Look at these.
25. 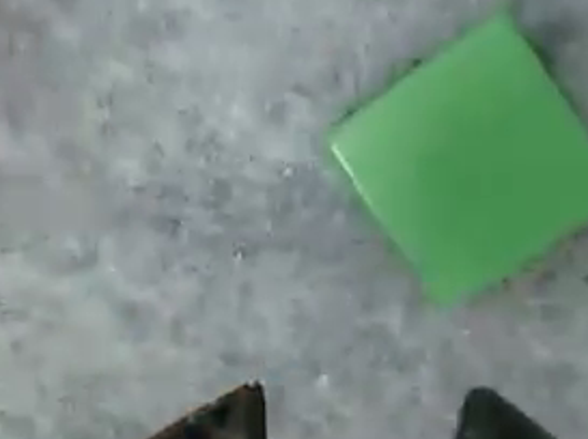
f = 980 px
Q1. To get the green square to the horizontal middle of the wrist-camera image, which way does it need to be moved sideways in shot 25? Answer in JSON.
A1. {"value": "left"}

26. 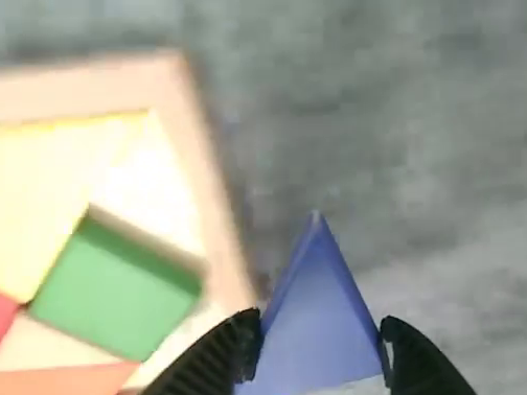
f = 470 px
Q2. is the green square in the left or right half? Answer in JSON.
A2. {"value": "left"}

